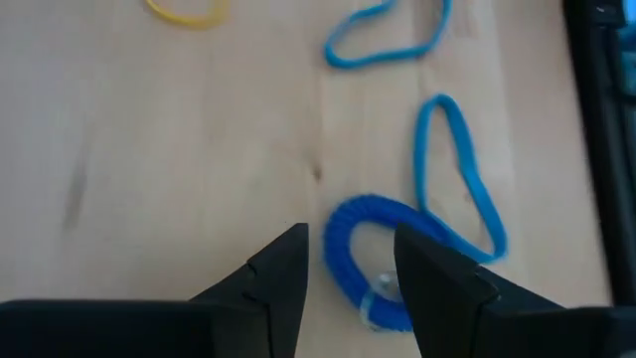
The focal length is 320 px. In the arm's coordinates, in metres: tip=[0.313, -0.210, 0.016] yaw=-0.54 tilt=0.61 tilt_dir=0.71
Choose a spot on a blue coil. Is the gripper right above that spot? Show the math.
Blue coil: at (347, 253)
Going straight down, the gripper lands at: (338, 240)
Gap right in the image ~ 0.004 m
Gap up in the image ~ -0.005 m
Image right, in the arm's axes = (cos(yaw), sin(yaw)) = (cos(-0.54), sin(-0.54)) = (0.858, -0.514)
Image up, in the arm's axes = (-sin(yaw), cos(yaw)) = (0.514, 0.858)
Move = gap right * image right + gap up * image up = 0.004 * (0.858, -0.514) + (-0.005) * (0.514, 0.858) = (0.001, -0.006) m
Target = tip + move = (0.313, -0.210) + (0.001, -0.006) = (0.314, -0.216) m
Distance to move = sqrt(0.001**2 + (-0.006)**2) = 0.006 m
Lined up (within 0.02 m)? 0.006 < 0.02, so yes
